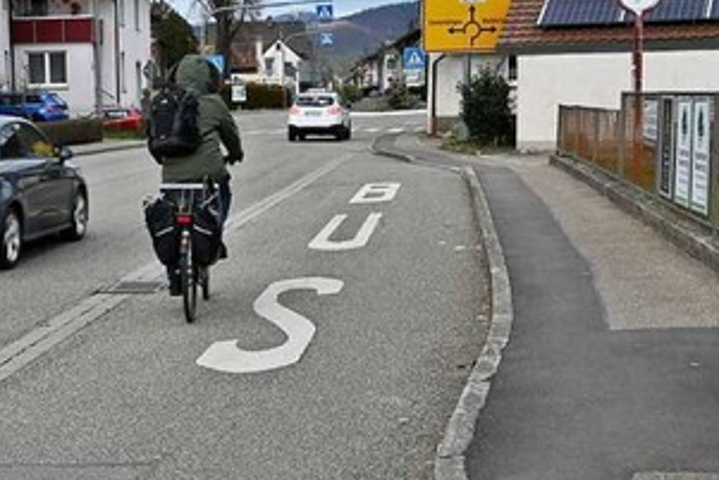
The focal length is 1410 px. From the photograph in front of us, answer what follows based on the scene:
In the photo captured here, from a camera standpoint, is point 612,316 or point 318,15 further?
point 318,15

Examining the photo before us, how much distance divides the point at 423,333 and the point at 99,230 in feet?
26.6

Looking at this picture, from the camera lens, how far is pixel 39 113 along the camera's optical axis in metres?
49.8

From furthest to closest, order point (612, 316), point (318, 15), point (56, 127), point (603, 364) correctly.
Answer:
point (318, 15) > point (56, 127) > point (612, 316) > point (603, 364)

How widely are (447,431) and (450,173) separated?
22578mm

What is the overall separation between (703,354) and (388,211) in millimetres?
11657

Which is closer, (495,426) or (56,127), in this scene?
(495,426)

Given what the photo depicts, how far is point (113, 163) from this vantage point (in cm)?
3403

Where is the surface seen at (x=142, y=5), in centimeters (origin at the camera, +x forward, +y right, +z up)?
(7619, -1180, 1275)

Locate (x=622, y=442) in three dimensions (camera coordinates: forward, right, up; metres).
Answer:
(6.71, 1.21, -0.94)

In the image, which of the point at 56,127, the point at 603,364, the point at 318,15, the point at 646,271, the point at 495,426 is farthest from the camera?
the point at 318,15

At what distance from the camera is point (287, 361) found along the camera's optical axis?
8967 millimetres

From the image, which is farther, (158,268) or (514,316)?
(158,268)

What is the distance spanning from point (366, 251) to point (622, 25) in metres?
20.4

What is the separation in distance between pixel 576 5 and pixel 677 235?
22304mm

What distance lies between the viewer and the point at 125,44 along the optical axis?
71383 mm

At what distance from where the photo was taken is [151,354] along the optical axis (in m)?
9.21

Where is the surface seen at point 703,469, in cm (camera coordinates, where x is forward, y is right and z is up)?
(626, 147, -99)

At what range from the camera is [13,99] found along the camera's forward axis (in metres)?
49.9

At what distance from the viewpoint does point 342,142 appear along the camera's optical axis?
45.7m

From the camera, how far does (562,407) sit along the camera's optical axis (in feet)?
24.4

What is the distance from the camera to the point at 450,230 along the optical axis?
1743cm

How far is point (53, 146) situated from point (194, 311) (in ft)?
18.4
